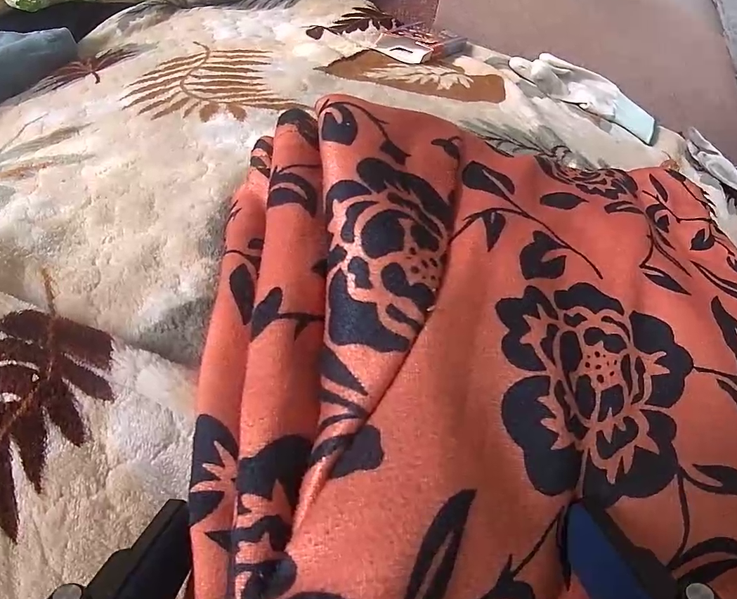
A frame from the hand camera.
distance from camera to the cream leaf-patterned blanket near (25, 247)? [centimeters] Answer: 15.0
Now find how far pixel (230, 280) is from the small packet near (419, 43). [centimeters] Answer: 37.8
